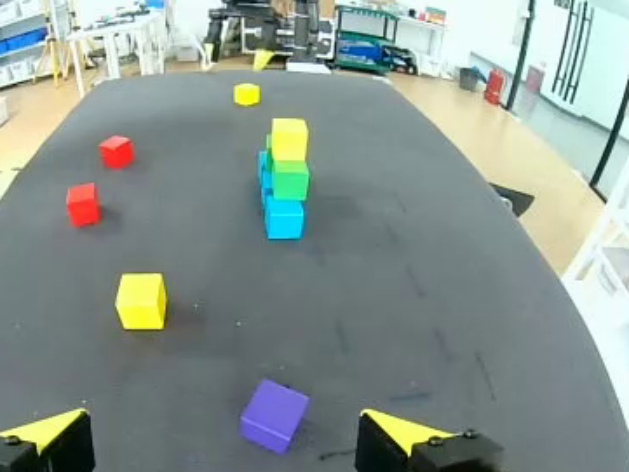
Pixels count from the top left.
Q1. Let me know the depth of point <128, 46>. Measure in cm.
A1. That's 323.6cm.

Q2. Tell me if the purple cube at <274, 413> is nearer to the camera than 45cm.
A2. Yes

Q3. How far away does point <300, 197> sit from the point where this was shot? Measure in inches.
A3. Maybe 13.1in.

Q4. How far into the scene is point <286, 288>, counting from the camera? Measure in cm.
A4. Approximately 29.3cm.

